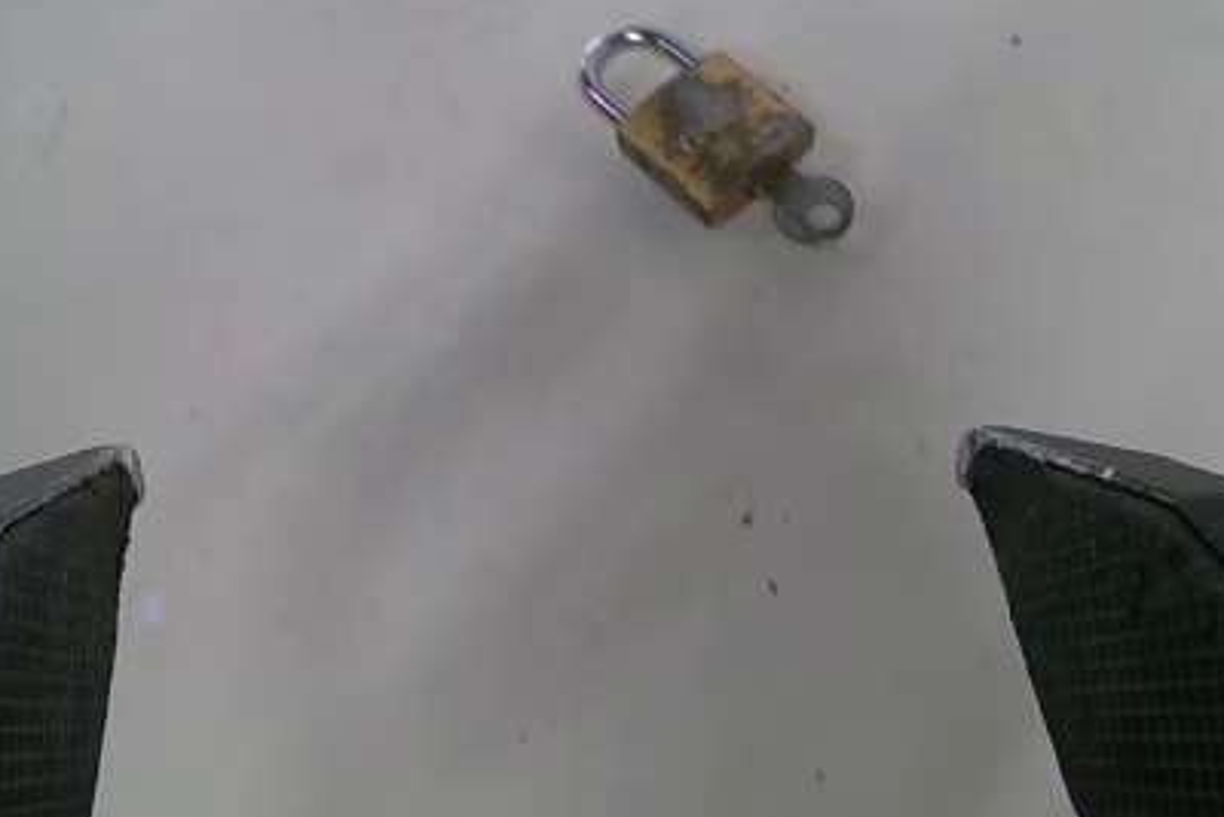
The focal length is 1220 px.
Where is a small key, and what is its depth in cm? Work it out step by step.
Pixel: (812, 212)
Edges: (775, 209), (852, 209)
Size in pixels = 852 − 775 = 77 px
True size ≈ 1.1 cm
Distance from the camera = focal length × true size ÷ size in pixels = 1220 × 1.1 ÷ 77 = 17.4 cm
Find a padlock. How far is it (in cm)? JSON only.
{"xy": [705, 133], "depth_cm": 18.8}
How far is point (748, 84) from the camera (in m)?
0.190
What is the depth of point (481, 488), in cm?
17.5
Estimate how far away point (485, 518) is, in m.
0.172
